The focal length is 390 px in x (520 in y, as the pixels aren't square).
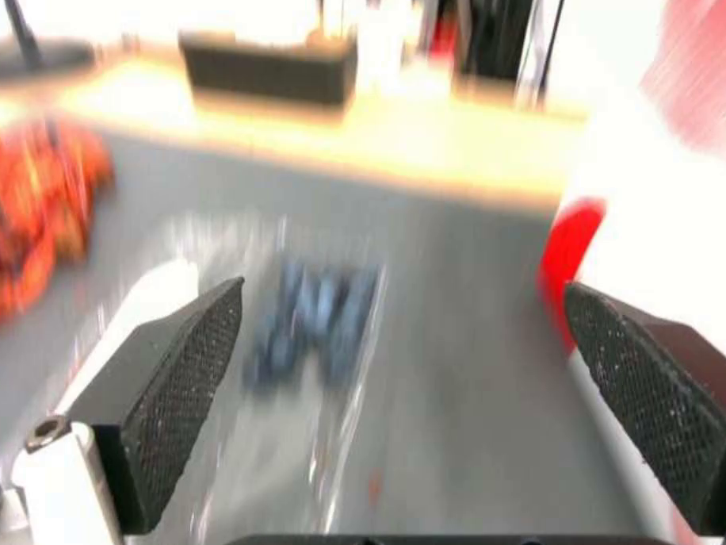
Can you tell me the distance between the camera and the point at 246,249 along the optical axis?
1.315 ft

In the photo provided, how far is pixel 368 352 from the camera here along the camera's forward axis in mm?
317

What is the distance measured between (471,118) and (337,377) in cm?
46.8

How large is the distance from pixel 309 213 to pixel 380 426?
23.1 cm

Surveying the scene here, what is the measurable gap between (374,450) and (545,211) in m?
0.328

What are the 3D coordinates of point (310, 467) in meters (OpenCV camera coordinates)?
(-0.034, 0.096, 0.253)

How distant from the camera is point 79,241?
0.376 metres

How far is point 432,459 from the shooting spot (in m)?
0.258

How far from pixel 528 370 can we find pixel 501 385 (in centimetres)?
2.8

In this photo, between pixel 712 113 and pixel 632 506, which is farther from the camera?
pixel 632 506

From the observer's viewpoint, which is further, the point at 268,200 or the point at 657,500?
the point at 268,200

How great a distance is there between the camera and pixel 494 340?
0.328 m

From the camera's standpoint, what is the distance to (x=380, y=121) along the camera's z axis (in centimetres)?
62.3

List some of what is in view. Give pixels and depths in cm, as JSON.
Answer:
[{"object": "blueberries", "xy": [321, 322], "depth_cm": 33.7}]

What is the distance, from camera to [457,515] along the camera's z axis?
0.236m

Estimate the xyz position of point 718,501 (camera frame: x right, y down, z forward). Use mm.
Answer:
(65, 32, 69)

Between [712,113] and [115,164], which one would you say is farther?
[115,164]

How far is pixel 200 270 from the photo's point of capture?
377 mm
